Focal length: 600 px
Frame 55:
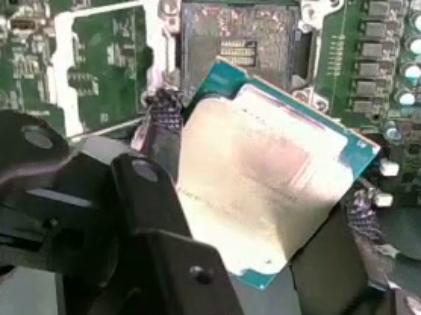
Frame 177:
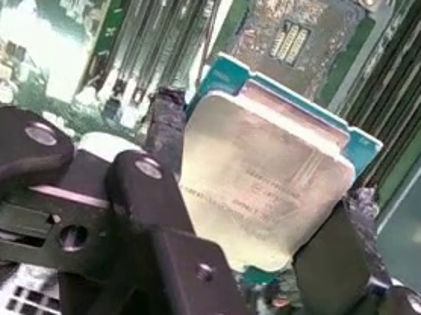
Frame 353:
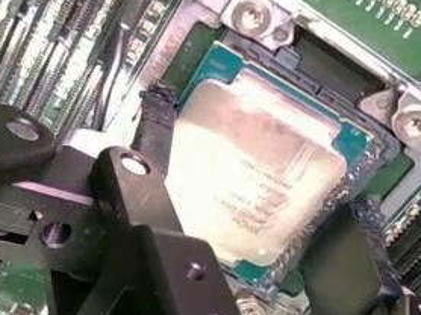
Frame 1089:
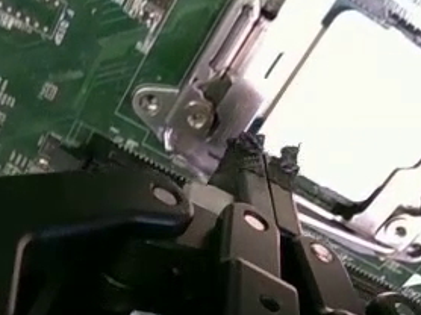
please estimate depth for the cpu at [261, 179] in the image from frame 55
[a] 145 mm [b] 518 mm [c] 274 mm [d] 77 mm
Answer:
[a] 145 mm
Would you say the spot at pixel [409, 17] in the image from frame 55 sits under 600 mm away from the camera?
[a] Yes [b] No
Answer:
[a] Yes
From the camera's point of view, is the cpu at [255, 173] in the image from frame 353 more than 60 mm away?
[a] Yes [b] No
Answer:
[a] Yes
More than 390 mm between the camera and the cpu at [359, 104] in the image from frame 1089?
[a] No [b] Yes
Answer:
[a] No
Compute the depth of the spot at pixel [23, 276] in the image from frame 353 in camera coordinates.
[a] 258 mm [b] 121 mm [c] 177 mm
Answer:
[c] 177 mm
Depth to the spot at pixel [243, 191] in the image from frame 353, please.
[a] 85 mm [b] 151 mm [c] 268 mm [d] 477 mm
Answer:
[b] 151 mm
